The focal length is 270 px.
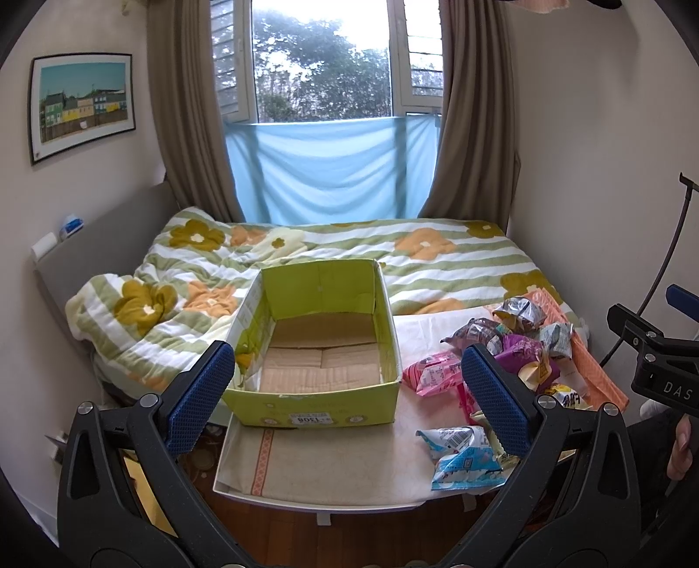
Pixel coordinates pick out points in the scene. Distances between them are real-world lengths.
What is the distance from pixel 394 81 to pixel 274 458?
1.74 m

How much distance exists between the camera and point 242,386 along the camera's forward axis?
1.225 feet

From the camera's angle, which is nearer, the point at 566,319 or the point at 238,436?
the point at 238,436

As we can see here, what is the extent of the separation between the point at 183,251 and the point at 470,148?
1.56 metres

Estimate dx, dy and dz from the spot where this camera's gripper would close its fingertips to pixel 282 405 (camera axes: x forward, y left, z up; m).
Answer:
(0.168, 0.084, -0.135)

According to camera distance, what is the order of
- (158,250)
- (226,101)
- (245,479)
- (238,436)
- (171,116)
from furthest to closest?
(226,101)
(171,116)
(158,250)
(238,436)
(245,479)

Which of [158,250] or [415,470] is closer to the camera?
[415,470]

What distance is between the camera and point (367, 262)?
0.54 m

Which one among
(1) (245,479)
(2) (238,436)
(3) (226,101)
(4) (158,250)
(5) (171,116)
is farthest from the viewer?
(3) (226,101)

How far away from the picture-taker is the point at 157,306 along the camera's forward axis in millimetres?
763

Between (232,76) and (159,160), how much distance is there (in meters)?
0.69

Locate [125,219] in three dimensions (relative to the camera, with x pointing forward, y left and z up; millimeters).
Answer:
(914, 1051, 236)

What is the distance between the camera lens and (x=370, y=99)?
4.499 ft

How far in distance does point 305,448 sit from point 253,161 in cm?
155.0

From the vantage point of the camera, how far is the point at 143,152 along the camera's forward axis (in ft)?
3.50

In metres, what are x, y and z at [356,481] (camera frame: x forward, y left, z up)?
(0.280, -0.008, -0.286)

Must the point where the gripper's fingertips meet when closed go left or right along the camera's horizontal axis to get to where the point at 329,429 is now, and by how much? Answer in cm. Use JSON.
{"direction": "left", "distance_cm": 3.1}

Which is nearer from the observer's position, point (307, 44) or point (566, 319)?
point (566, 319)

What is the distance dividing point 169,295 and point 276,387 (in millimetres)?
655

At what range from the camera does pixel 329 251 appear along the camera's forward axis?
118.5 cm

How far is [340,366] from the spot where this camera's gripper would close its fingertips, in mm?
355

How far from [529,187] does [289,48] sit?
5.283 feet

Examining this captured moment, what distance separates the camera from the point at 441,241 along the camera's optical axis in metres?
1.21

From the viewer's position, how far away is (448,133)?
4.099 ft

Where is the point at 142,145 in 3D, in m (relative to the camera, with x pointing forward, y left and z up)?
(1.050, 1.163, 0.696)

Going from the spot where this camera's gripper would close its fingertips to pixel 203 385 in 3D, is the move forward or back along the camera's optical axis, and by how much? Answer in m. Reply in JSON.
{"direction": "back", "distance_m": 0.051}

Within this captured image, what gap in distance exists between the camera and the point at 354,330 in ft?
1.75
